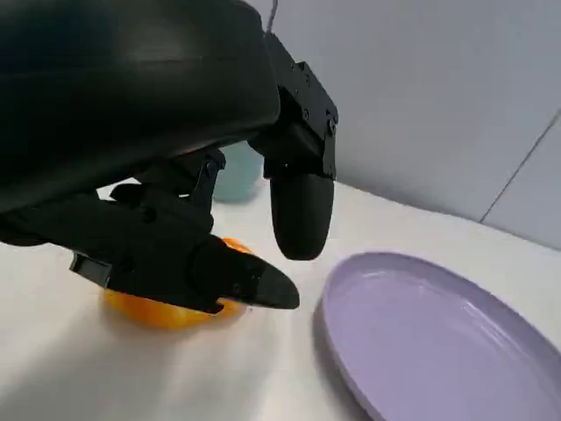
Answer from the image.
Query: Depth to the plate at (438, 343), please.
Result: 26.7 cm
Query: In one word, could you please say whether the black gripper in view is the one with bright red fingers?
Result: No
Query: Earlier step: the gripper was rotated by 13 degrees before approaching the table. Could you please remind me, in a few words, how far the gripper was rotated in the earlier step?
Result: 13 degrees
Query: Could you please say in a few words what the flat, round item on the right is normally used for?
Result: Serving or holding food
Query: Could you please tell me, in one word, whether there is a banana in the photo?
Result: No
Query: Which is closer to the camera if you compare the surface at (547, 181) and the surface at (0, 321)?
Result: The surface at (0, 321)
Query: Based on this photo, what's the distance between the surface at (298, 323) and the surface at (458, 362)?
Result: 12.5 cm
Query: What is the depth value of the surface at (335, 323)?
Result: 24.9 cm
